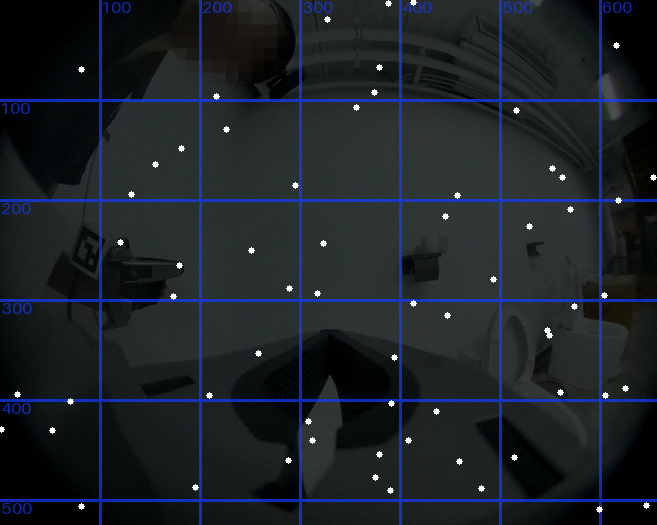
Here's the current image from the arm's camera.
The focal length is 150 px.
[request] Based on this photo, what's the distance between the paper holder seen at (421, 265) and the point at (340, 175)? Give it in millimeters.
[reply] 682
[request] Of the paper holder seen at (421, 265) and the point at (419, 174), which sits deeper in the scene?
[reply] point at (419, 174)
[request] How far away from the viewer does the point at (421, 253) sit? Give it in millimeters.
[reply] 708
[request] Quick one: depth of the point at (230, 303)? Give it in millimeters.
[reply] 849
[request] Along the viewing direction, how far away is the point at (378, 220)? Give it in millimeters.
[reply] 825
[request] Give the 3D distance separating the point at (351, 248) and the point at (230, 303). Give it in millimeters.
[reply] 817
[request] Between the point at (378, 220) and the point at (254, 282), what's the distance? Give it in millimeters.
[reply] 801
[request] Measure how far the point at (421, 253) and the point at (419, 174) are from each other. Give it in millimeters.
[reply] 533
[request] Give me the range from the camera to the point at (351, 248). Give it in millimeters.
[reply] 824
